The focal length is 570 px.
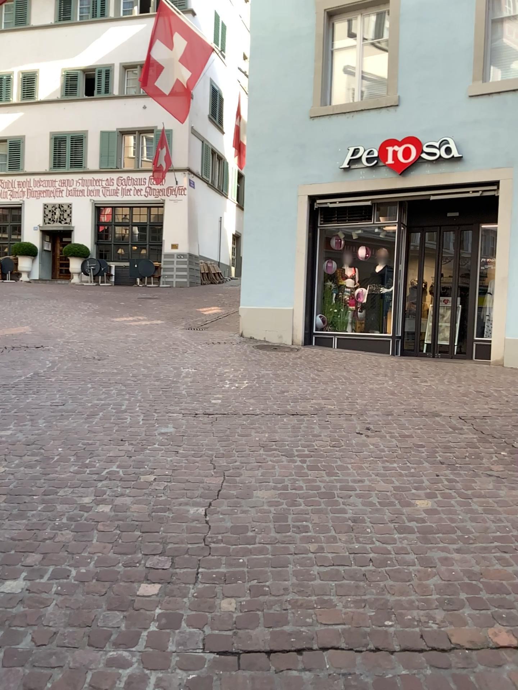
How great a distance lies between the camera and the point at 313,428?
14.9ft

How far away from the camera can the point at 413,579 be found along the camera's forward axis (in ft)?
8.14

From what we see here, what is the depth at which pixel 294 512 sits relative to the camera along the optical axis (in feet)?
10.2

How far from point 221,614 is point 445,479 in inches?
72.3

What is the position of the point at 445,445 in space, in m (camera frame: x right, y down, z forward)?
(1.34, 0.74, 4.16)

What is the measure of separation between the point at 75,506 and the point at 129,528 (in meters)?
0.41

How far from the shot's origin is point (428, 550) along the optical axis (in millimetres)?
2719

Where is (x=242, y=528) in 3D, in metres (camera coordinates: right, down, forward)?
(-0.09, 0.95, 2.92)

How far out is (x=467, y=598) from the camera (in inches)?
92.4

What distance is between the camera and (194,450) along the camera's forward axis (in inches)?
158

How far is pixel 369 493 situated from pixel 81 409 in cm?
262

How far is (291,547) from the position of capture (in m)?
2.75

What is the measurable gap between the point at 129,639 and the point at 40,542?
2.88 ft

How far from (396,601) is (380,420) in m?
2.50

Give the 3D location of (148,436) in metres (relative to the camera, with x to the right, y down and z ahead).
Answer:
(-0.83, 0.70, 4.25)

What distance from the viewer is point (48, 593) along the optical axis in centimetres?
234

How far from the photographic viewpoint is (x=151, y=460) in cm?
378
